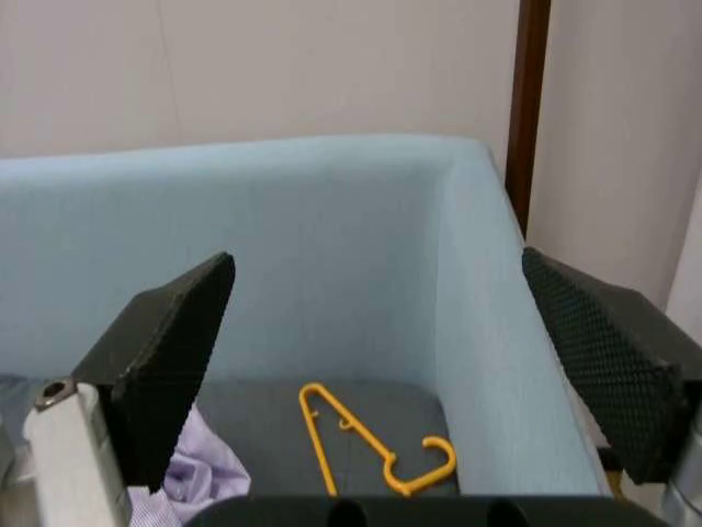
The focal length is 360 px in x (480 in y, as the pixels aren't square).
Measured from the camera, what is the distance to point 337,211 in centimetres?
69.7

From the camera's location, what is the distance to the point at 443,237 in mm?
635

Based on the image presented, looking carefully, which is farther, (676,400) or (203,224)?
(203,224)

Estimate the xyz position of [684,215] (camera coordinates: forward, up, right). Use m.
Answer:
(0.726, 0.075, 0.700)

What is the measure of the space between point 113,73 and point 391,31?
625mm

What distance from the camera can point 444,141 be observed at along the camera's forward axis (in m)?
0.692

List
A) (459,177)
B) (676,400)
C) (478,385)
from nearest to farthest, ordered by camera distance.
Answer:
(676,400) < (478,385) < (459,177)

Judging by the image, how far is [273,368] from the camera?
795 mm

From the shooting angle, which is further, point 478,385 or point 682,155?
point 682,155

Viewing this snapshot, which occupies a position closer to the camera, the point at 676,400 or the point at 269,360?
the point at 676,400

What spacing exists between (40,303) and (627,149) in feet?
4.332

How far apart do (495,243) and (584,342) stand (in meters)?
0.433

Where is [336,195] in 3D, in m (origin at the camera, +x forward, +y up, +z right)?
(0.691, 0.099, -0.022)

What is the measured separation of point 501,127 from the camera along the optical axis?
2.423 ft

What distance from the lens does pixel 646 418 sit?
0.242 feet

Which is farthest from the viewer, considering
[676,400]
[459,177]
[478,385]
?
[459,177]

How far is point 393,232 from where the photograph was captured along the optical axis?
69.3 cm

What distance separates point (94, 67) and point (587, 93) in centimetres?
104.6

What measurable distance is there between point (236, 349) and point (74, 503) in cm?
77.9

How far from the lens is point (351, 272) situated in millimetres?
720

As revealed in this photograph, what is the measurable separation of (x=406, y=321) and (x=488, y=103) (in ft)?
1.232

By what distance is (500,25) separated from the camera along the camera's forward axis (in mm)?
684

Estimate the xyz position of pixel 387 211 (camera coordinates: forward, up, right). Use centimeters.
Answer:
(68.5, 7.6, 7.8)
